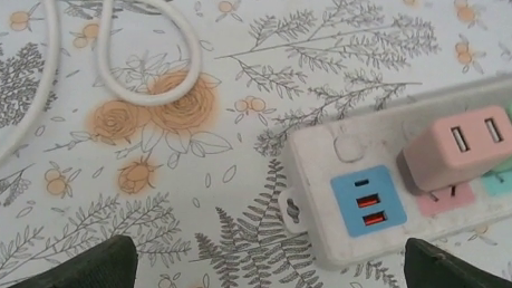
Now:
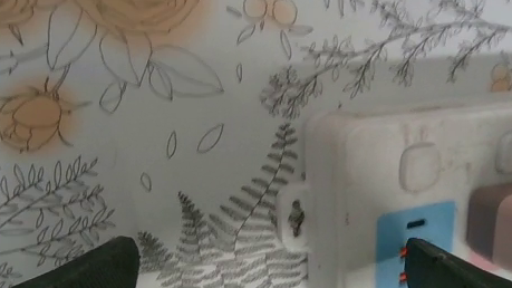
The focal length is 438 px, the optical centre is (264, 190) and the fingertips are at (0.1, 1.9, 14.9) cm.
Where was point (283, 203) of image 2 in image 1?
[282, 203]
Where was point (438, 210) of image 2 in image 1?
[375, 172]
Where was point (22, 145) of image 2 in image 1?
[130, 190]
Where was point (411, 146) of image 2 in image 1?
[337, 137]
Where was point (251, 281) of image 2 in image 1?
[275, 263]
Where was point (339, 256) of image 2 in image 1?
[313, 209]
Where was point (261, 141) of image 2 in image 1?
[260, 171]
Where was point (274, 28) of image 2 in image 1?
[254, 113]
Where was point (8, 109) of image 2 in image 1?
[124, 174]
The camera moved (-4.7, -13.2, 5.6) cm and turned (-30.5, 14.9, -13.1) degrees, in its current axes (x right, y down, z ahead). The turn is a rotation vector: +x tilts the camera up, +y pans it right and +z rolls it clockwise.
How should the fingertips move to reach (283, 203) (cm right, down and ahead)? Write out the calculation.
Match in image 1: (282, 203)
Lens distortion: small
Without the rotation = (282, 203) rotated by (30.5, -14.9, 13.1) degrees = (185, -63)
Disparity in y = -63 - 203 = -266 px
Pixels from centre = -63 - 190 = -253 px
Depth = (focal length × move down - pixels from centre × move ahead) / disparity = (438 × (-13.2) - (-253) × 5.6) / (-266) = (-5781.6 - (-1416.8)) / (-266) = -4364.8 / (-266) = 16.4 cm
Right of the camera = (x - centre x) × depth / focal length = (283 - 264) × 16.4 / 438 = 0.7 cm
Down from the camera = (y - centre y) × depth / focal length = (203 - 190) × 16.4 / 438 = 0.5 cm
Offset = (right, down, depth) - fingertips = (0.7, 0.5, 16.4) - (0.1, 1.9, 14.9) = (0.6, -1.4, 1.5) cm
If I closed now, would that point be between the fingertips? no
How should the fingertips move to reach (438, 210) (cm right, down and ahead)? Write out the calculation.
Match in image 1: (375, 172)
Lens distortion: small
Without the rotation = (375, 172) rotated by (30.5, -14.9, 13.1) degrees = (297, -68)
Disparity in y = -68 - 210 = -278 px
Pixels from centre = -68 - 190 = -258 px
Depth = (focal length × move down - pixels from centre × move ahead) / disparity = (438 × (-13.2) - (-258) × 5.6) / (-278) = (-5781.6 - (-1444.8)) / (-278) = -4336.8 / (-278) = 15.6 cm
Right of the camera = (x - centre x) × depth / focal length = (438 - 264) × 15.6 / 438 = 6.2 cm
Down from the camera = (y - centre y) × depth / focal length = (210 - 190) × 15.6 / 438 = 0.7 cm
Offset = (right, down, depth) - fingertips = (6.2, 0.7, 15.6) - (0.1, 1.9, 14.9) = (6.1, -1.2, 0.7) cm
If I closed now, would that point be between the fingertips? no
